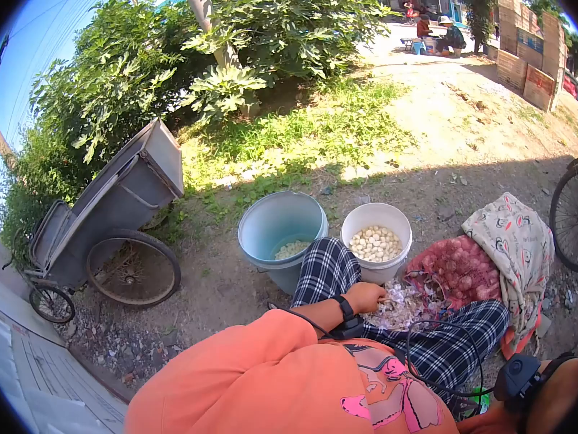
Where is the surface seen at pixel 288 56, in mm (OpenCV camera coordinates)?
(-7, -1384, 1561)

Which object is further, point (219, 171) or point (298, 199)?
point (219, 171)

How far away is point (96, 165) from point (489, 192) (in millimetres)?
3360

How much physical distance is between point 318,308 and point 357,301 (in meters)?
0.09

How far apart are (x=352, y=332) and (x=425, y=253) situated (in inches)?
24.22

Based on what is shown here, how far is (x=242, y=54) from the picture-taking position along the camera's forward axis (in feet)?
6.95

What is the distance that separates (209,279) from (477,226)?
1301 mm

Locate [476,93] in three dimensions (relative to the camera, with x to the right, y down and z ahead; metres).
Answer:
(2.005, -1.321, 1.450)

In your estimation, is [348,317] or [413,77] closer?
[348,317]

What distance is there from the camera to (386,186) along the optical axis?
1.18 m

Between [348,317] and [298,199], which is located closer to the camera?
[348,317]

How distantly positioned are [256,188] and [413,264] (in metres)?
1.01

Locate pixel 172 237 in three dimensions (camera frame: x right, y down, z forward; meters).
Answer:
(-0.798, 0.139, 1.379)

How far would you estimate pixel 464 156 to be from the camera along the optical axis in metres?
1.14

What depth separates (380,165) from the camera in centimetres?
127.8

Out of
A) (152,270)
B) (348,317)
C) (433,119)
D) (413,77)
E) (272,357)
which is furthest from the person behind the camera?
(413,77)

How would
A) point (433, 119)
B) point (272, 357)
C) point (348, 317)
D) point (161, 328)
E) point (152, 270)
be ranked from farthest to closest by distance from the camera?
point (433, 119) → point (152, 270) → point (161, 328) → point (348, 317) → point (272, 357)

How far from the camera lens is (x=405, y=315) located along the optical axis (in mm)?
685

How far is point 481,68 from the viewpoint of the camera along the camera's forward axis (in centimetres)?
164.9

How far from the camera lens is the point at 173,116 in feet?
9.06

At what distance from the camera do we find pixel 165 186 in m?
0.80

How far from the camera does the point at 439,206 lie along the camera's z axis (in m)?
0.97

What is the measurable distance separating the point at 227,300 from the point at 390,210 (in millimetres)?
829
